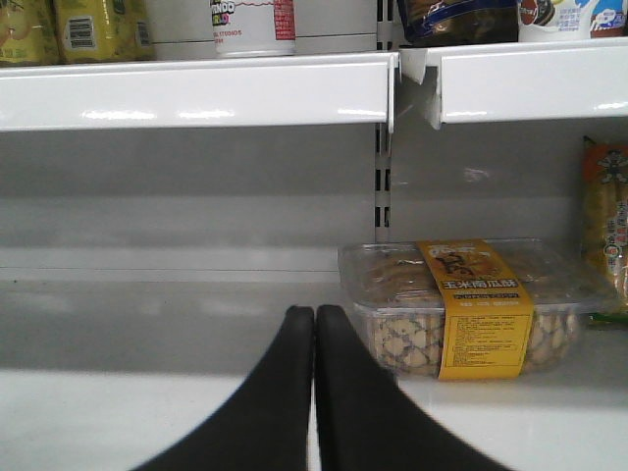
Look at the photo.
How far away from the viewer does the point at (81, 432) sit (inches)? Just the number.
17
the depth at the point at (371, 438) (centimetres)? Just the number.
7
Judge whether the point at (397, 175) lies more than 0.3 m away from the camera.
Yes
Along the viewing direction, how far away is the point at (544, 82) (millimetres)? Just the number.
202
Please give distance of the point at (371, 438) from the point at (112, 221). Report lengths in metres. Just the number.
0.68
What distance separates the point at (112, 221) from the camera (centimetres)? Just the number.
68
